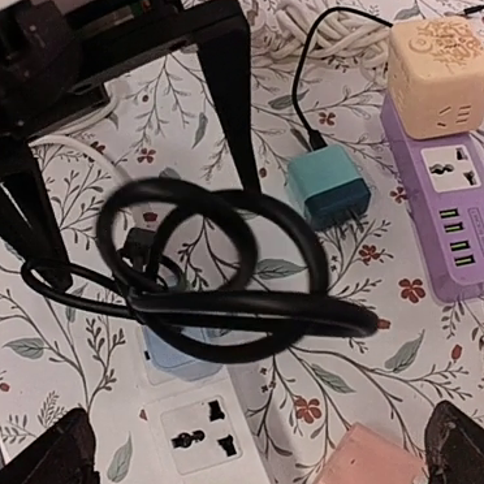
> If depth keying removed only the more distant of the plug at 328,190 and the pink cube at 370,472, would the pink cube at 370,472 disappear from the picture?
no
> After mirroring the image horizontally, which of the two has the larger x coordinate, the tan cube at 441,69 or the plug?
the plug
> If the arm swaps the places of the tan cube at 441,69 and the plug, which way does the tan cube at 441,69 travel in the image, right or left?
left
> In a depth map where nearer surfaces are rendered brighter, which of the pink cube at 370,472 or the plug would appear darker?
the plug
